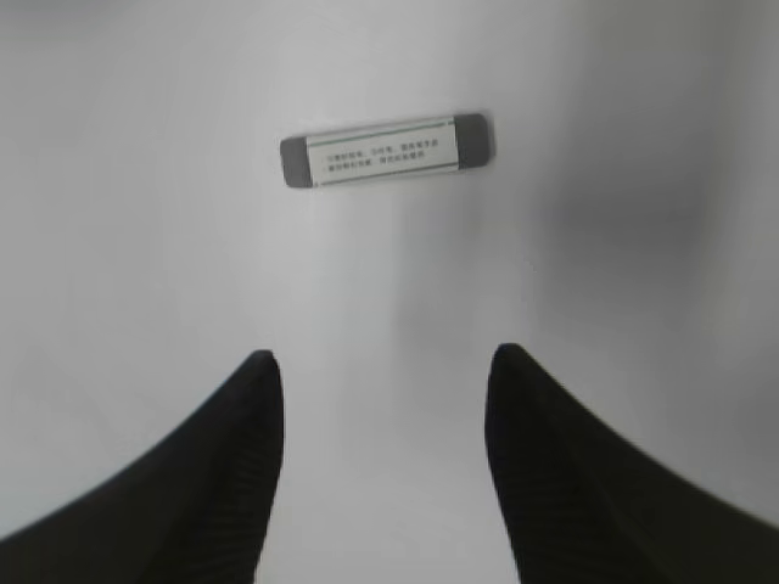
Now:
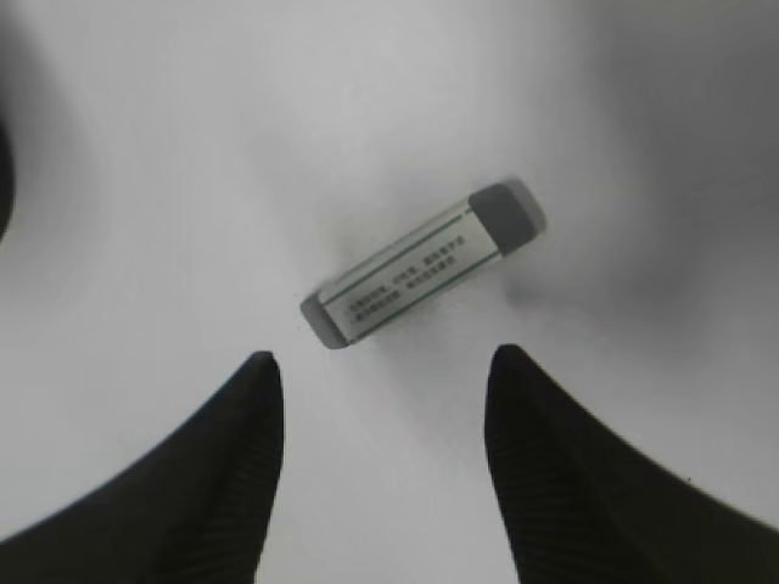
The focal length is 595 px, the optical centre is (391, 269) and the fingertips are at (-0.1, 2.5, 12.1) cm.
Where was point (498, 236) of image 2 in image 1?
[462, 151]
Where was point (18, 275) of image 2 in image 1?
out of view
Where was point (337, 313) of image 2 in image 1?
[315, 157]
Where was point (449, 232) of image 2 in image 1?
[429, 133]
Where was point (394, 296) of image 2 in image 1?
[367, 163]
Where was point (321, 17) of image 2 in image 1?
out of view
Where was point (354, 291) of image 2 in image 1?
[336, 146]
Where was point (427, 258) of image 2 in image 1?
[404, 145]
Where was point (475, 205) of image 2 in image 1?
[456, 121]
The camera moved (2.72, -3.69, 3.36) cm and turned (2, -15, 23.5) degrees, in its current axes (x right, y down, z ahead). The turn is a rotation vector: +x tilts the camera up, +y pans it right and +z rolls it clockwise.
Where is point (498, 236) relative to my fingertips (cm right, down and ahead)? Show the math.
In image 1: (462, 151)
Lens distortion: small
Without the rotation = (462, 151) rotated by (-2, 15, -23.5) degrees = (570, 114)
Disparity in y = 114 − 236 = -122 px
Pixels from centre = 114 − 269 = -155 px
Depth = (focal length × move down − pixels from centre × move ahead) ÷ disparity = (595 × (-3.69) − (-155) × 3.36) ÷ (-122) = (-2195.55 − (-520.8)) ÷ (-122) = -1674.75 ÷ (-122) = 13.7 cm
Right of the camera = (x − centre x) × depth ÷ focal length = (498 − 391) × 13.7 ÷ 595 = 2.5 cm
Down from the camera = (y − centre y) × depth ÷ focal length = (236 − 269) × 13.7 ÷ 595 = -0.8 cm
From the fingertips = (right, down, depth) − fingertips = (2.5, -0.8, 13.7) − (-0.1, 2.5, 12.1) = (2.6, -3.3, 1.6) cm
Would the fingertips close on that exact spot? no
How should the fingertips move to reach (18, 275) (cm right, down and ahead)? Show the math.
In image 1: out of view, so can't triangulate
Depth ≈ 17.9 cm
Right of the camera = (x − centre x) × depth ÷ focal length = (18 − 391) × 17.9 ÷ 595 = -11.2 cm
Down from the camera = (y − centre y) × depth ÷ focal length = (275 − 269) × 17.9 ÷ 595 = 0.2 cm
From the fingertips = (right, down, depth) − fingertips = (-11.2, 0.2, 17.9) − (-0.1, 2.5, 12.1) = (-11.1, -2.3, 5.8) cm
Would the fingertips close on that exact spot? no
